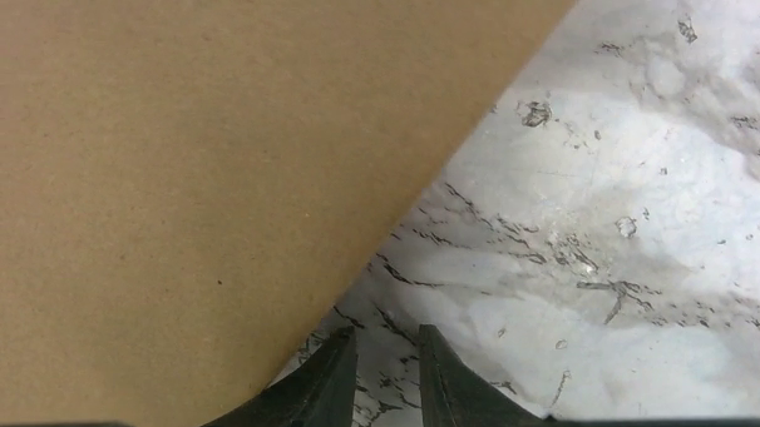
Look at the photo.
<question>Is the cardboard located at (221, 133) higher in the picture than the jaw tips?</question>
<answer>Yes</answer>
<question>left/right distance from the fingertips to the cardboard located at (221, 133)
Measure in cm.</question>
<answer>Left: 4.5 cm</answer>
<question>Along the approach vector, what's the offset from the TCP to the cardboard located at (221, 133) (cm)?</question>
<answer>Approximately 3.5 cm</answer>
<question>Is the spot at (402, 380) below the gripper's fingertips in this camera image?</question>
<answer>Yes</answer>
